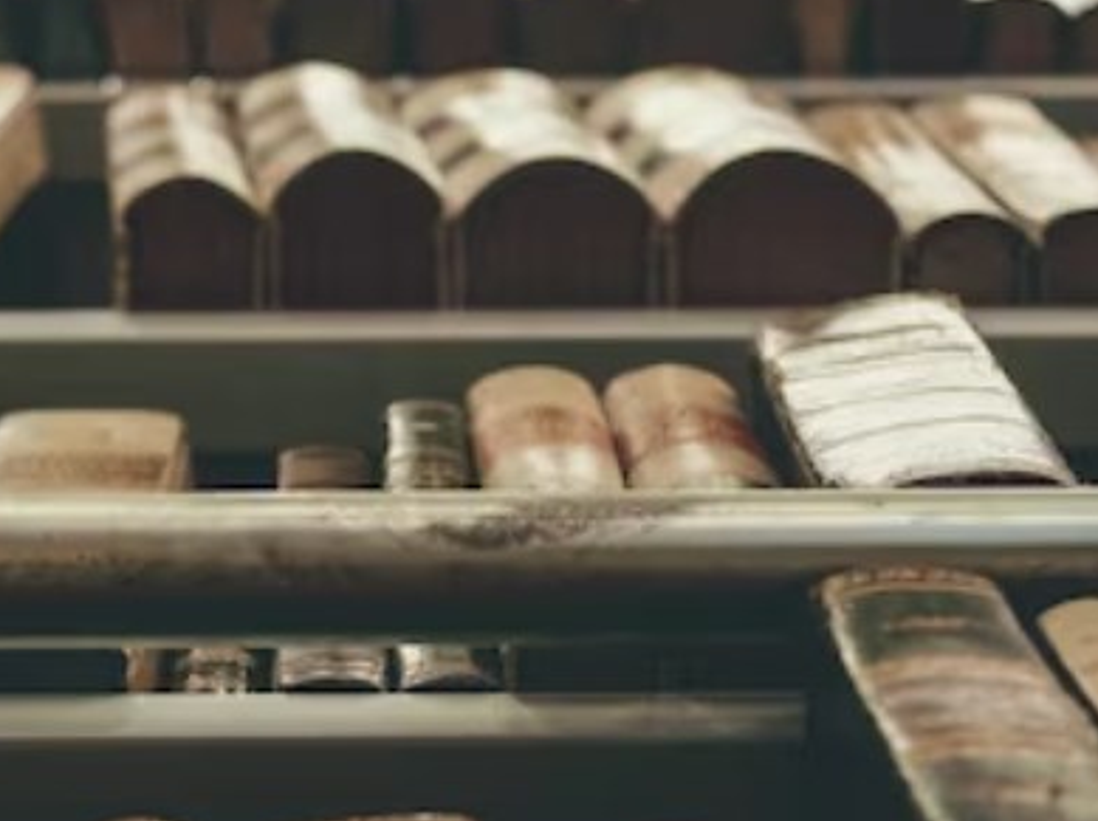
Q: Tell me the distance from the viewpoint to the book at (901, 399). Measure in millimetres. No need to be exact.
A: 1076 millimeters
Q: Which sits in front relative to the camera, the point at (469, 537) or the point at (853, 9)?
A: The point at (469, 537)
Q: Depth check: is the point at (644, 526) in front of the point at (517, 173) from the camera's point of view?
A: Yep
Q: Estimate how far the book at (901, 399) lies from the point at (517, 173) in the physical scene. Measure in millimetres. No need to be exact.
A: 249 millimeters
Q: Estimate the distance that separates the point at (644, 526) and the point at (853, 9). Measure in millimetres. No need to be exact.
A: 642 millimeters
